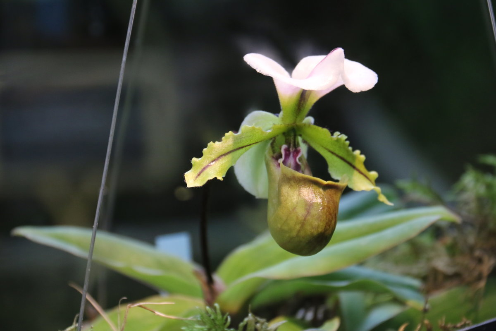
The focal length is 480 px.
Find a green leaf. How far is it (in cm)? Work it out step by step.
Position in the image: (323, 262)
Endpoints: (225, 281), (449, 212)
Size in the image = √((449 - 225)² + (281 - 212)²) = 234 px
Physical size ≈ 9.1 cm
Depth = focal length × physical size / size in the image = 480 × 9.1 / 234 = 18.7 cm
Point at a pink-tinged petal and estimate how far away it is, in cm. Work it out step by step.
Position in the image: (313, 77)
Endpoints: (245, 60), (341, 71)
Size in the image = √((341 - 245)² + (71 - 60)²) = 97 px
Physical size ≈ 2.8 cm
Depth = focal length × physical size / size in the image = 480 × 2.8 / 97 = 13.9 cm
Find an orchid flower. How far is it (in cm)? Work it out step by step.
Position in the image: (287, 149)
Endpoints: (277, 241), (312, 57)
Size in the image = √((312 - 277)² + (241 - 57)²) = 187 px
Physical size ≈ 5.9 cm
Depth = focal length × physical size / size in the image = 480 × 5.9 / 187 = 15.1 cm
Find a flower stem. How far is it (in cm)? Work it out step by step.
Position in the image: (205, 236)
Endpoints: (205, 184), (211, 293)
Size in the image = √((211 - 205)² + (293 - 184)²) = 109 px
Physical size ≈ 4.0 cm
Depth = focal length × physical size / size in the image = 480 × 4.0 / 109 = 17.6 cm
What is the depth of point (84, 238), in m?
0.208
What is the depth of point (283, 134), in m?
0.161
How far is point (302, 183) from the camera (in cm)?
14.2
